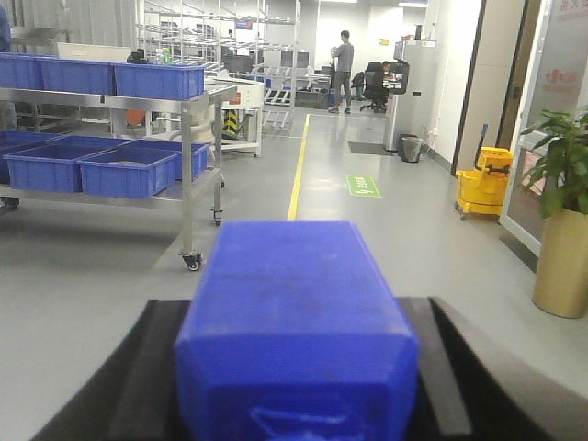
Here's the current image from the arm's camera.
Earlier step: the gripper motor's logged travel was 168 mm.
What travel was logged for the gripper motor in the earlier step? The logged travel was 168 mm.
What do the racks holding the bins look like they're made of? The racks appear to be made of metal.
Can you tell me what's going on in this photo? A blue object fills the near foreground of a bright indoor workspace with a shiny grey floor, racks of blue bins on the left, a potted plant on the right and a person standing far in the back.
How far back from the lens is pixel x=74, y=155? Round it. 2.6 metres
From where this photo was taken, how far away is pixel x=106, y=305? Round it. 2.0 metres
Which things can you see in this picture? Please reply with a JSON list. ["blue object in the foreground", "blue bins", "metal racks", "potted plant", "person", "office chair", "yellow mop bucket", "trash can", "yellow floor line", "green floor marking"]
